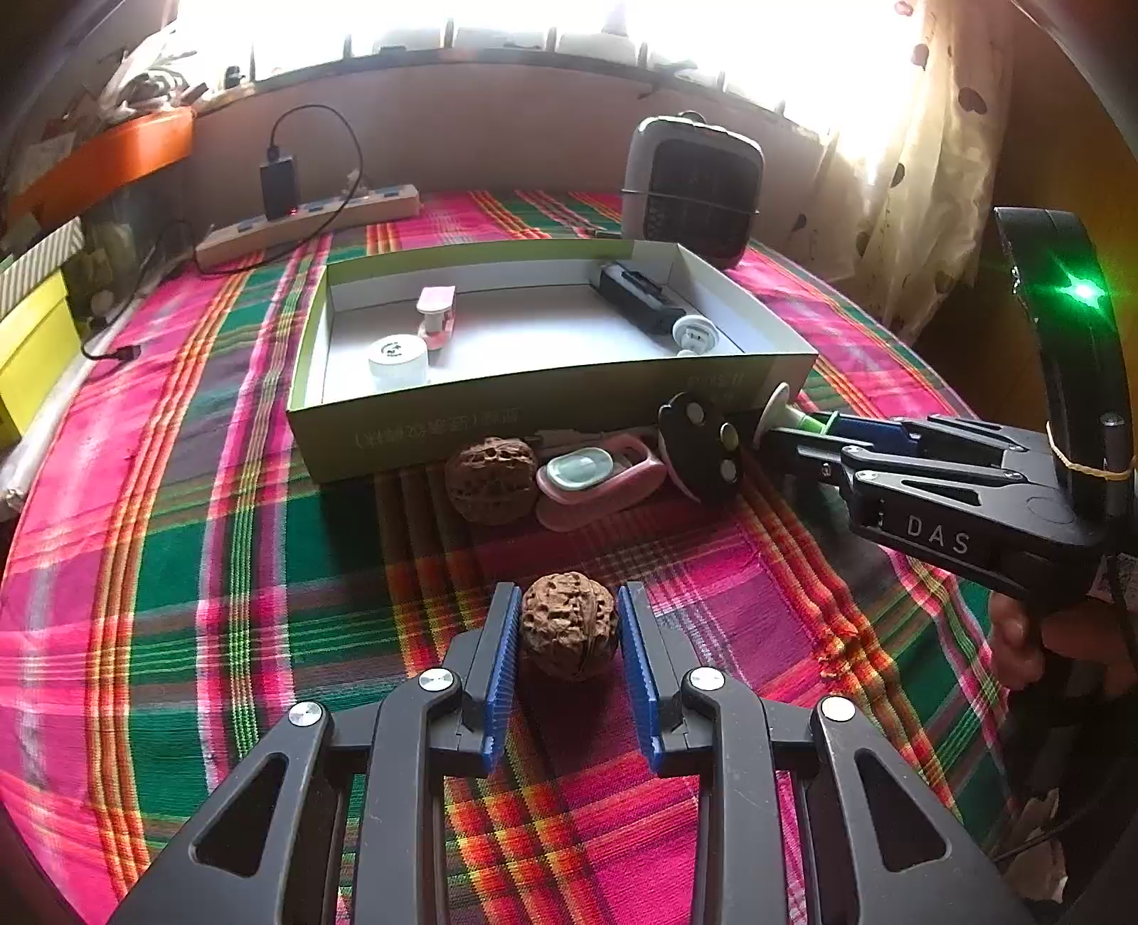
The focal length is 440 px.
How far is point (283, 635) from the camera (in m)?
0.110
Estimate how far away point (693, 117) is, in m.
0.282
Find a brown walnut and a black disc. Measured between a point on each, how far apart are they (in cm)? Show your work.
Brown walnut: at (567, 627), depth ≈ 10.1 cm
Black disc: at (701, 449), depth ≈ 15.9 cm
Difference across the image ≈ 6.9 cm
Depth difference = 15.9 − 10.1 = 5.8 cm
Straight-line distance = √(difference across the image² + depth difference²) = √(6.9² + 5.8²) = 9.0 cm
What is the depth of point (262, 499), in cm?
14.1
